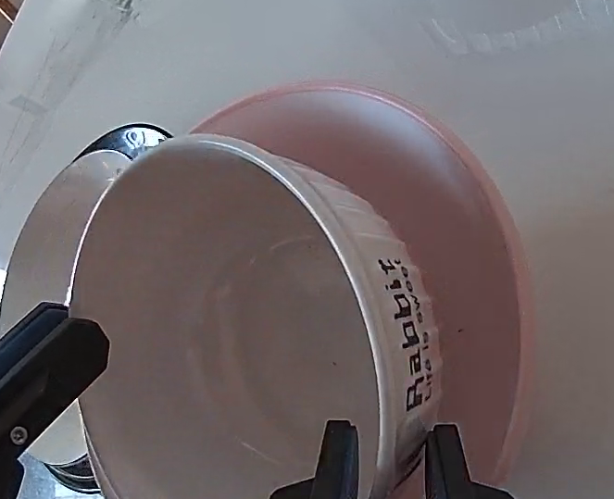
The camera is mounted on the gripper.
Q1. Who's farther from the camera here, the surface at (544, 434) or the surface at (341, 482)?
A1. The surface at (544, 434) is further.

Q2. Check: the surface at (586, 292) nearer than 38 centimeters to camera?
A2. yes

Q3. Camera distance of the surface at (216, 405) in centimetres?
A3. Looks like 17.0 centimeters.

